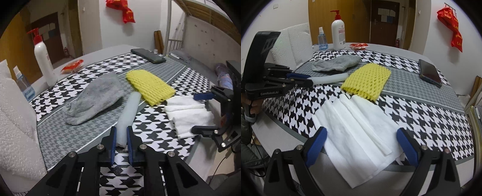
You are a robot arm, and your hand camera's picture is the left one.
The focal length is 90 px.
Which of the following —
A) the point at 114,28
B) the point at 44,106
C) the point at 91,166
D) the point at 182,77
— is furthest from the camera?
the point at 114,28

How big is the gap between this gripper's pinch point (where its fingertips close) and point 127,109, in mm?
36

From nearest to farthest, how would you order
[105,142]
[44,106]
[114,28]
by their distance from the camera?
[105,142] < [44,106] < [114,28]

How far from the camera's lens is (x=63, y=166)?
0.050m

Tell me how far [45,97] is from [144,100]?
10.09 inches

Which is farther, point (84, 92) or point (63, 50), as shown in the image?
point (63, 50)

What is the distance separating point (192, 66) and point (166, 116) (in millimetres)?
1388

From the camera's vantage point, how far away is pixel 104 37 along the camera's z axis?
3.369ft

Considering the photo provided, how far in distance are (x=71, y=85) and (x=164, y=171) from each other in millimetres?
259

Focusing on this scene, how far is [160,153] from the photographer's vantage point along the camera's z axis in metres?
0.072

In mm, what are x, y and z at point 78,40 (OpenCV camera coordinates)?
(-1168, -1770, 1905)

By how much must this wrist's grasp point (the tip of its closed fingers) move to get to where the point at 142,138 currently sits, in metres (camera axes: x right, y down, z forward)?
(0.032, 0.015, -0.002)

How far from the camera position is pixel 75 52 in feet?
6.986

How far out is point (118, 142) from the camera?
4.53 inches

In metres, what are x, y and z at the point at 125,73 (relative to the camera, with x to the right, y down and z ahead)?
(0.013, -0.085, 0.246)

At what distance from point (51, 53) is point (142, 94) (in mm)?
3820

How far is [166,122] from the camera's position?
14.5cm

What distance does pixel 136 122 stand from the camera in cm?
14.8

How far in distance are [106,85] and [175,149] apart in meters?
0.166

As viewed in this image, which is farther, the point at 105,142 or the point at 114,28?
the point at 114,28

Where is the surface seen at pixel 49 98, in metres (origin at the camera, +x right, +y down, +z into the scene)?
(-0.194, -0.018, 0.194)

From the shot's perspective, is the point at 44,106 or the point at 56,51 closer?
the point at 44,106

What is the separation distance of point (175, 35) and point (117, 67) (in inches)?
87.09

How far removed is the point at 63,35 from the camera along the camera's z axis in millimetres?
2174

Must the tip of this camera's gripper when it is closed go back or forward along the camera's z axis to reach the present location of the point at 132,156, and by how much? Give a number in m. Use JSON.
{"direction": "back", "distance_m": 0.058}

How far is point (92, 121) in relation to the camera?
0.150 m

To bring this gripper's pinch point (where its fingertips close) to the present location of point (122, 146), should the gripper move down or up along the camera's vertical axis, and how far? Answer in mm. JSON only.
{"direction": "down", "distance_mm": 21}
